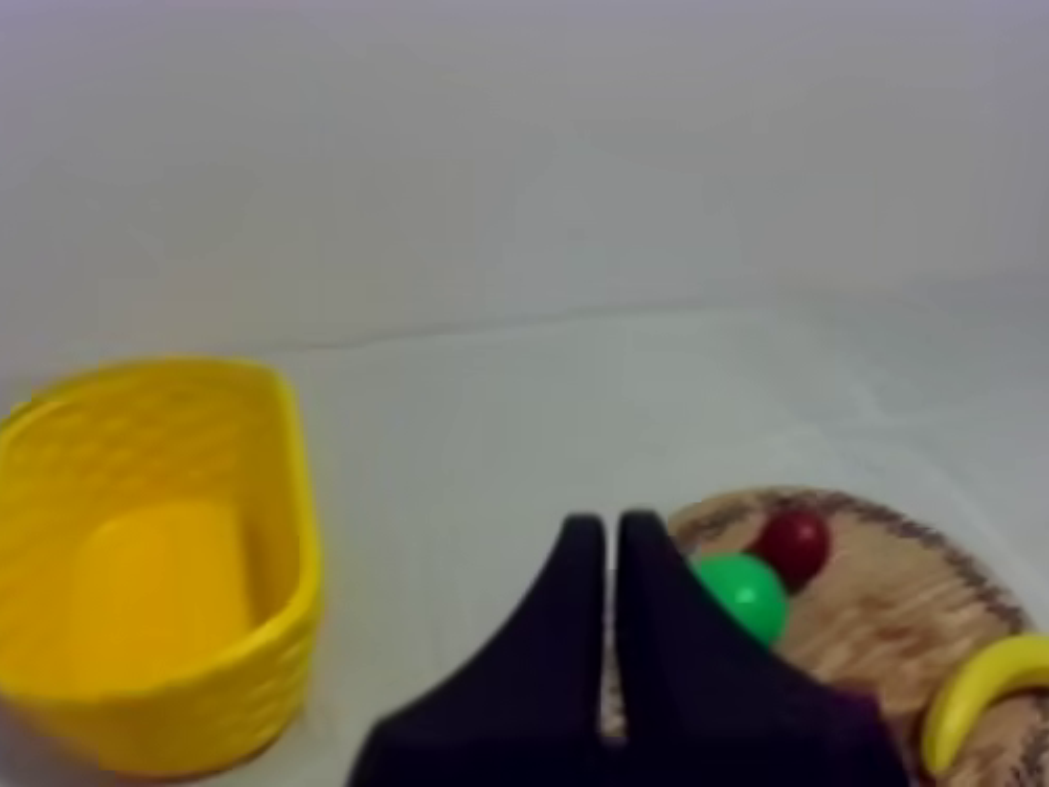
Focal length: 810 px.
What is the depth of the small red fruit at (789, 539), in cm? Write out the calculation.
Actual span ≈ 4.9 cm
Edges: (769, 519), (820, 569)
Apparent span = √((820 - 769)² + (569 - 519)²) = 71 px
Depth = focal length · actual span / apparent span = 810 · 4.9 / 71 = 55.9 cm
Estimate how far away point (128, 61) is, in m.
0.488
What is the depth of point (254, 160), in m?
0.578
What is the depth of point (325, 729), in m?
0.409
